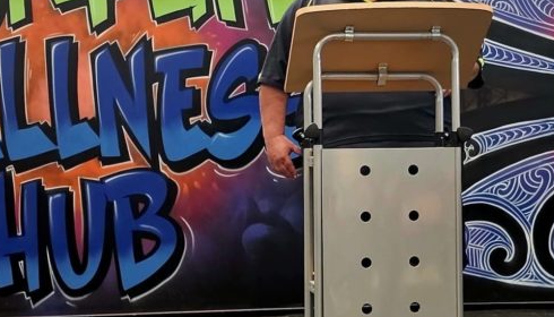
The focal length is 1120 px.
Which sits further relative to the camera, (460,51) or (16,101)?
(16,101)

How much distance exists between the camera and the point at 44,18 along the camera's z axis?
5.37 m

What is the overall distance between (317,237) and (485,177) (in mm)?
2627

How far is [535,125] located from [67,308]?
8.00 ft

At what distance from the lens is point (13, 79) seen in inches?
211

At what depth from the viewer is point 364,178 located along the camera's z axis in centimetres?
302

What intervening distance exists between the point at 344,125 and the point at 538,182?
2329 mm

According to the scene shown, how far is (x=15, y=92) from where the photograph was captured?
535cm

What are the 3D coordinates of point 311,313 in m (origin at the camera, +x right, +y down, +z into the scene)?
(0.10, 0.45, 3.28)

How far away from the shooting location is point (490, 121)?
5.48m

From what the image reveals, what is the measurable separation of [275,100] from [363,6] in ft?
2.33

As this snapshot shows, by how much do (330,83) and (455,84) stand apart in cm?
47

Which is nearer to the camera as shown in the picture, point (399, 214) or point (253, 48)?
point (399, 214)

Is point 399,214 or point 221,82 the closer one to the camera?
point 399,214

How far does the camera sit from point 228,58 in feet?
17.8

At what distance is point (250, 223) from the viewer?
5418 mm

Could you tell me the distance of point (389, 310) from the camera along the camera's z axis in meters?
3.04

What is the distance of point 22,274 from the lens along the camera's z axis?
5.37m

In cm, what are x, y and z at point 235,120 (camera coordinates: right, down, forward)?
(-20, -18, 544)

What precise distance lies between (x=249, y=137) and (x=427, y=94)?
2.03 m

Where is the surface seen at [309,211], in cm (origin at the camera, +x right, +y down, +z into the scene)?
(9, 15, 320)
